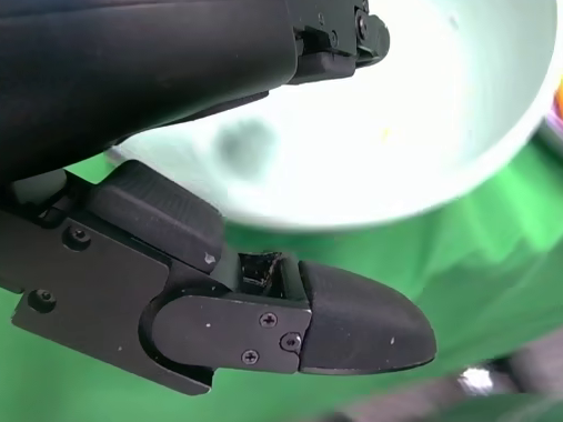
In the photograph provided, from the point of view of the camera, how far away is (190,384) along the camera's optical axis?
104mm

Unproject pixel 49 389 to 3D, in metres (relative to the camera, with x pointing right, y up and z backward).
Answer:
(-0.088, -0.068, -0.171)

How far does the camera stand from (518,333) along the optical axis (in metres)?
0.457

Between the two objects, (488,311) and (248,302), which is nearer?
(248,302)

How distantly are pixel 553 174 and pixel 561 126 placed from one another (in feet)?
0.108

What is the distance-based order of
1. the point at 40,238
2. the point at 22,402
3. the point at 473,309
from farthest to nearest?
the point at 473,309 > the point at 22,402 > the point at 40,238

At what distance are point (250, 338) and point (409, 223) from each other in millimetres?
160

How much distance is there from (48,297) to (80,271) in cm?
1.0

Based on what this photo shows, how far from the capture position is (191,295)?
9.6 centimetres

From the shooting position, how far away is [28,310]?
9.1 cm

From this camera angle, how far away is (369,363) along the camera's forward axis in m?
0.108

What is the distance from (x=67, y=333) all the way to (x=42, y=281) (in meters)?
0.013

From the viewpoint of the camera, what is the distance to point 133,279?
9.2 cm

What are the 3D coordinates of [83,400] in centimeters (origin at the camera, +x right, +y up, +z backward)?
(-7.6, -7.3, -17.4)

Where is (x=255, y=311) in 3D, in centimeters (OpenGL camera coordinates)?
(-0.6, -2.2, -9.8)

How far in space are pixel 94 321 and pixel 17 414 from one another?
10.6 cm

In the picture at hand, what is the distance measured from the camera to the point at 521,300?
1.095 ft

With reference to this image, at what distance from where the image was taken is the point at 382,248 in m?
0.229

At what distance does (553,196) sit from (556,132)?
0.136 ft

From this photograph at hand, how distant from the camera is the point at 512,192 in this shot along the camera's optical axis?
0.266 metres

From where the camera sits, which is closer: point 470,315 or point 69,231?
point 69,231

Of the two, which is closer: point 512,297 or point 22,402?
point 22,402

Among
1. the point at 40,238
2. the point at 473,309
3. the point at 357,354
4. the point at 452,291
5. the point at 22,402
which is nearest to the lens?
the point at 40,238
